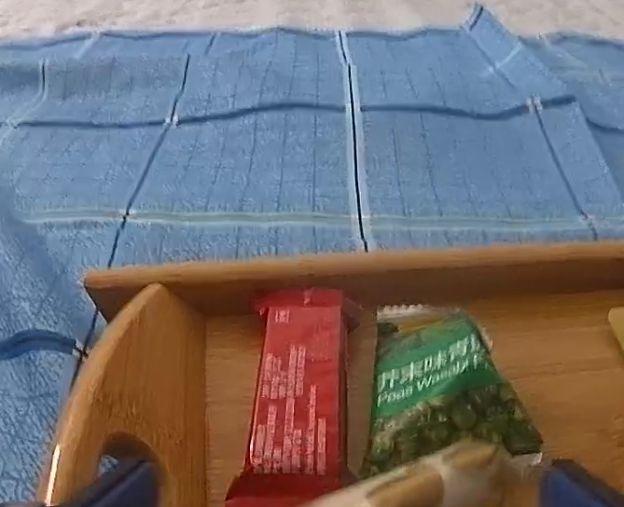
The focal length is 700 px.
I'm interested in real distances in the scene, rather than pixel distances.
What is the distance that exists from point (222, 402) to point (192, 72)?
0.933 feet

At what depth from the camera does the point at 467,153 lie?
35.7cm

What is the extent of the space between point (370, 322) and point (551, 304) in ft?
0.229

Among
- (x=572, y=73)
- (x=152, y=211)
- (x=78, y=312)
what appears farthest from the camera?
(x=572, y=73)

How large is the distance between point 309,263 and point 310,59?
0.927 feet

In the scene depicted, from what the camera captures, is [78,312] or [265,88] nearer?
[78,312]

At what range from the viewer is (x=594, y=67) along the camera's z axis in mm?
504

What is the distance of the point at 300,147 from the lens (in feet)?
1.189

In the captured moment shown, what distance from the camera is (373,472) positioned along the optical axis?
18.0cm

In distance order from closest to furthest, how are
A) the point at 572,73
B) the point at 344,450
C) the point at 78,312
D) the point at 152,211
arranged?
the point at 344,450
the point at 78,312
the point at 152,211
the point at 572,73

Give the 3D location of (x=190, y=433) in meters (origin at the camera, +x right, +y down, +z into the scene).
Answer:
(-0.035, 0.051, 0.194)

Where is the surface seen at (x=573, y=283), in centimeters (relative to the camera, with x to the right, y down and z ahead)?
(9.9, 1.1, 25.2)

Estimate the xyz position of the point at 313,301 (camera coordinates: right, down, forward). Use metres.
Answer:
(0.001, 0.016, 0.230)

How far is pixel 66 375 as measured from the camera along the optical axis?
0.709 ft

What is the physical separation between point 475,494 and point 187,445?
0.266 ft

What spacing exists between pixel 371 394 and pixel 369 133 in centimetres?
19.9

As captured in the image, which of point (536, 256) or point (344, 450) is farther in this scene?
point (536, 256)

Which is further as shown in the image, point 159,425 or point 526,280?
point 526,280

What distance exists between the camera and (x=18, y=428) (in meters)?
0.202

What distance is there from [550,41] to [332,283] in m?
0.434

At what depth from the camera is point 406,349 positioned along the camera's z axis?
209 millimetres

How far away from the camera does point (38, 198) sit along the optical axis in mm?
327

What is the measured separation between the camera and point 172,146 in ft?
1.228
